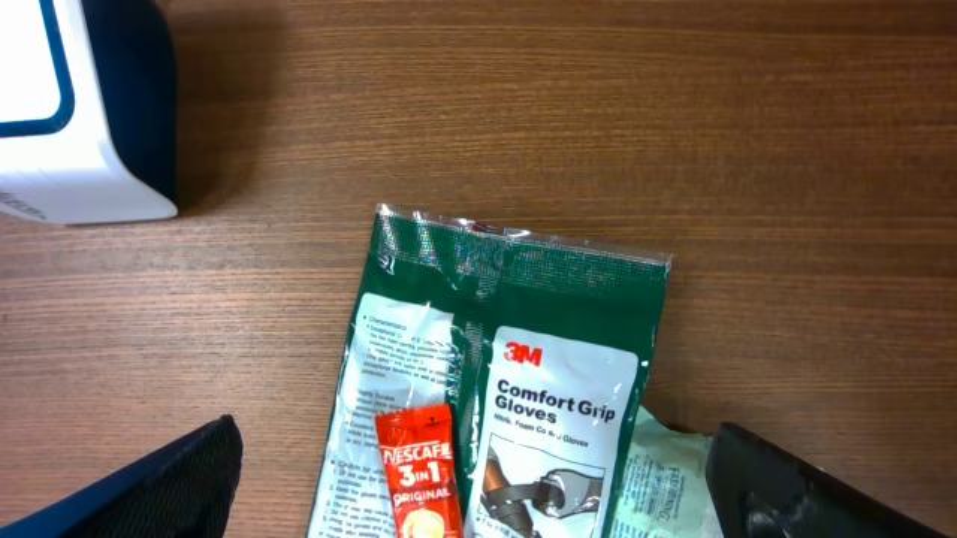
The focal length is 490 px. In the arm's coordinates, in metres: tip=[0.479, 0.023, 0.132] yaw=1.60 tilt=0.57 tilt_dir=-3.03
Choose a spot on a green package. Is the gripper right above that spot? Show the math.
Green package: at (503, 328)
Where the gripper would land: (488, 385)
Offset right in the image ~ 0.006 m
Offset up in the image ~ 0.024 m
Image right, in the arm's axes = (cos(yaw), sin(yaw)) = (cos(1.60), sin(1.60)) = (-0.029, 1.000)
Image up, in the arm's axes = (-sin(yaw), cos(yaw)) = (-1.000, -0.029)
Move = offset right * image right + offset up * image up = 0.006 * (-0.029, 1.000) + 0.024 * (-1.000, -0.029) = (-0.024, 0.005) m
New position = tip + move = (0.479, 0.023) + (-0.024, 0.005) = (0.455, 0.028) m
Distance to move = sqrt((-0.024)**2 + 0.005**2) = 0.025 m
Lined up (within 0.02 m)? 0.025 >= 0.02, so no
